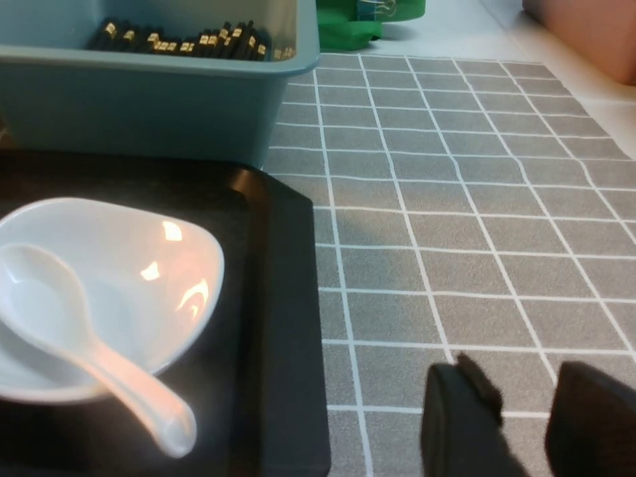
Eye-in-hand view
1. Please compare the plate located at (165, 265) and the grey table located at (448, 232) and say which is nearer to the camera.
the plate
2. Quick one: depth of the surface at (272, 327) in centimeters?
approximately 27.5 cm
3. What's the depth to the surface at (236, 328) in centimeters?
approximately 30.4 cm
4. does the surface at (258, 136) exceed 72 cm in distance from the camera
no
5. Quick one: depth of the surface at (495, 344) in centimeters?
approximately 31.5 cm
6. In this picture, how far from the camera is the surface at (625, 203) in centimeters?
approximately 43.6 cm
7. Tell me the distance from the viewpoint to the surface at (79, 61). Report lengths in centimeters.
approximately 33.5 cm
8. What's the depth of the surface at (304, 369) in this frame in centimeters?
approximately 25.8 cm
